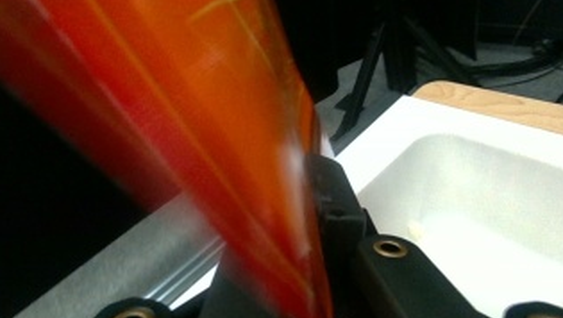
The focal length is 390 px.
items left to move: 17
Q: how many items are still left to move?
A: there are 17 items left to move.
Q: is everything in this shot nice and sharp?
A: no, the thing nearest the camera is smeared by motion blur and the whole image looks a bit soft.
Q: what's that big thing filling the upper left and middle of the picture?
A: it's a shiny red and orange item that looks like some kind of plastic packaging.
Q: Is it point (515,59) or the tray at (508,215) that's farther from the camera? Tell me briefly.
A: Point (515,59), by depth.
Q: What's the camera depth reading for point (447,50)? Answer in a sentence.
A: Point (447,50) sits about 1.370 m away.
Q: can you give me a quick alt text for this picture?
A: a close-up from a gripper camera of something shiny in front of the black gripper, with a pale basin off to the side.
